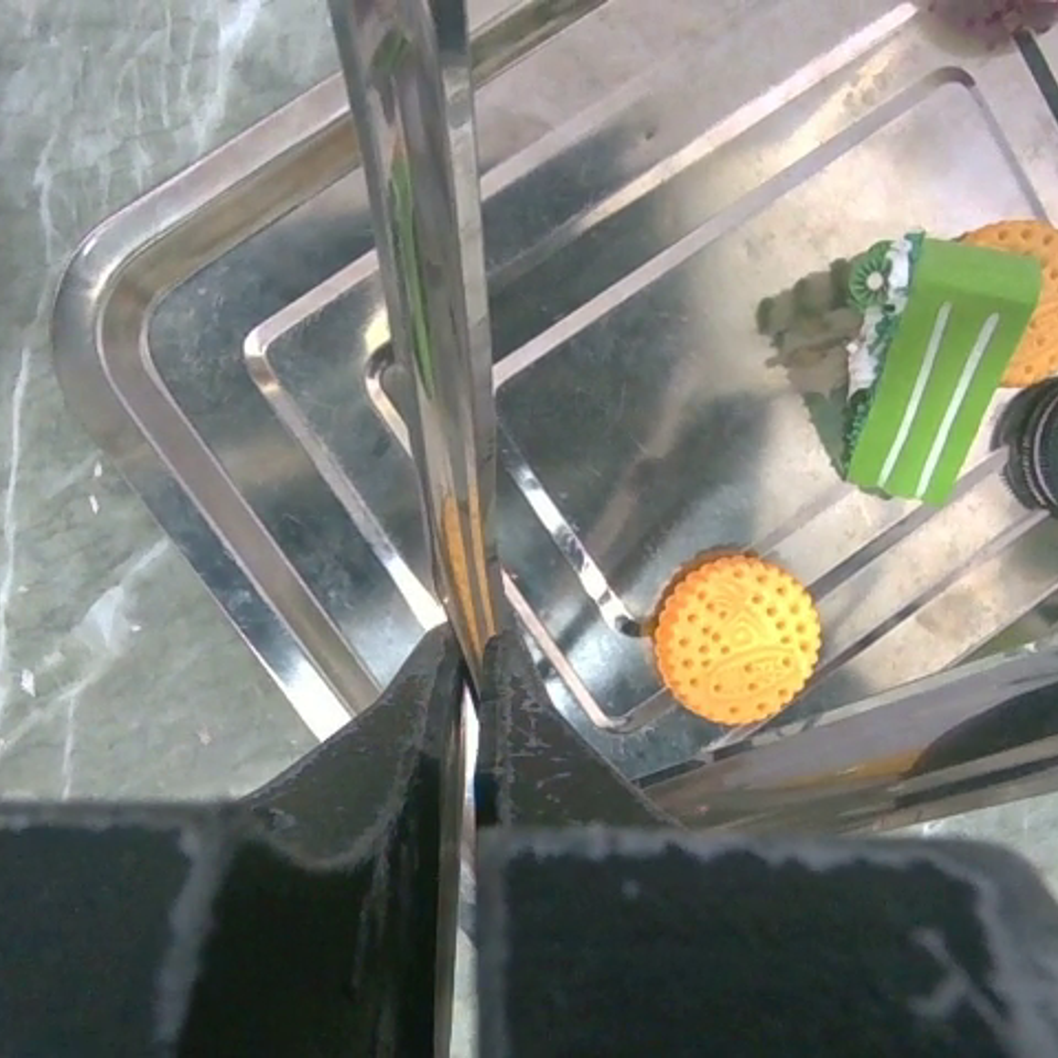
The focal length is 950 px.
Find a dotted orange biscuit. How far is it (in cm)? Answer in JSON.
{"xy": [737, 618], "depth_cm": 27.3}
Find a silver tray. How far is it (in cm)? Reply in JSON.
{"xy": [724, 142], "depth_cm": 27.1}
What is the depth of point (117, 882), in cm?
3.3
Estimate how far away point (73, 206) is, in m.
0.248
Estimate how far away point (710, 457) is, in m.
0.279
